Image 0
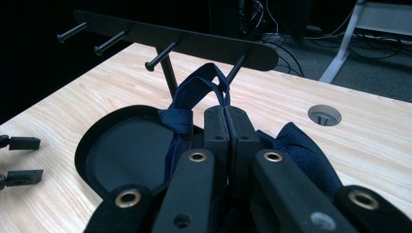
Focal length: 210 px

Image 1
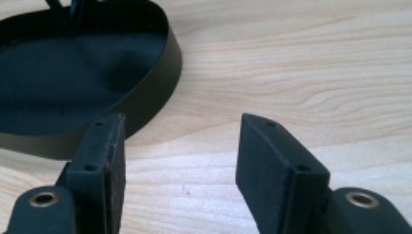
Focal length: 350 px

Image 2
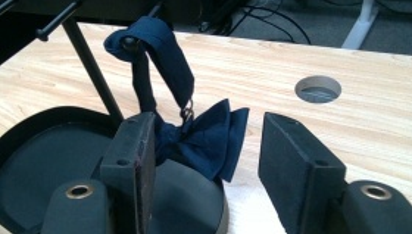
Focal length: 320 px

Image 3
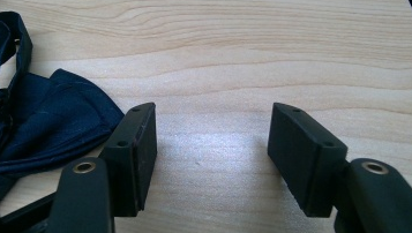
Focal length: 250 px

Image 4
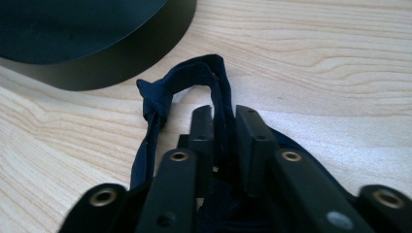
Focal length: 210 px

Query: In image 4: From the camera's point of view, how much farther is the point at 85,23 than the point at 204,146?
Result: 4.0 inches
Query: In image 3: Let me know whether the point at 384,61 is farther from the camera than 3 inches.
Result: yes
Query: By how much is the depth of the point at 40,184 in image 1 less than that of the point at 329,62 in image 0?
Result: 49.2 inches
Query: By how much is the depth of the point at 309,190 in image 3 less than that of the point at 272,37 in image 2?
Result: 60.9 inches
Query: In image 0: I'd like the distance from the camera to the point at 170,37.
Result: 7.6 inches
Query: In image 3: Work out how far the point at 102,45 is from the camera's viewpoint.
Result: 5.4 inches
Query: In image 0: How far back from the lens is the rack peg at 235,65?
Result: 6.3 inches
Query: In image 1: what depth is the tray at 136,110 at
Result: 8.8 inches
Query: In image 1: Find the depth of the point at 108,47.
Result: 12.4 inches
